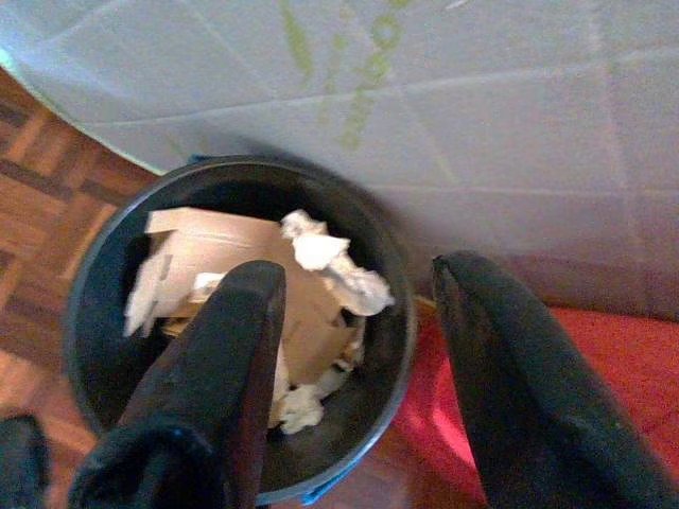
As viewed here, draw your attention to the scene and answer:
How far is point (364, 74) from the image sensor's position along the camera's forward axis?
250mm

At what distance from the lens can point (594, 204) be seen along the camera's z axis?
0.907 ft

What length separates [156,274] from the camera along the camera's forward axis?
0.449 metres

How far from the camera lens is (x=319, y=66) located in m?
0.260

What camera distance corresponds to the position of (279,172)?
411 millimetres

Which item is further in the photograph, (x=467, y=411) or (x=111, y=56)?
(x=111, y=56)

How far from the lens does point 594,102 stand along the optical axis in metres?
0.201

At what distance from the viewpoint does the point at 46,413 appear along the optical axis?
2.001ft

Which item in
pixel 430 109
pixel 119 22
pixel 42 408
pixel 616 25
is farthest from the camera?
pixel 42 408

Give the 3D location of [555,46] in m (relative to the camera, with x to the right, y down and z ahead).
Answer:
(0.092, -0.087, 0.182)

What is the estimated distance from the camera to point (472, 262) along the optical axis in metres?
0.095

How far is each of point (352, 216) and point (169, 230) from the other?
0.601 feet

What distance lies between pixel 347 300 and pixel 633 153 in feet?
0.949

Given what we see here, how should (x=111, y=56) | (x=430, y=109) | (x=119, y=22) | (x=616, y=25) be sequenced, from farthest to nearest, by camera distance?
1. (x=111, y=56)
2. (x=119, y=22)
3. (x=430, y=109)
4. (x=616, y=25)

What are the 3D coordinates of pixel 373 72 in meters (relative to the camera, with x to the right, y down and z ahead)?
(0.020, -0.102, 0.246)

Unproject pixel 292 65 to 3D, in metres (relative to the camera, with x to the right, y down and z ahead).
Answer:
(-0.030, -0.117, 0.270)

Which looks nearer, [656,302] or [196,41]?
[196,41]

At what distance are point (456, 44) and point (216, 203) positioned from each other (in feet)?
0.995

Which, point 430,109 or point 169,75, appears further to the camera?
point 169,75

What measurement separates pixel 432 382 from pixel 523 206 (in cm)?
18.4

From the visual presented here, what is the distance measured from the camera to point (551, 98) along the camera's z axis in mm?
209

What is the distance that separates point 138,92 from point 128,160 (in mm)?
334

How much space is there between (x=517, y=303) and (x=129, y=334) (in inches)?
17.37
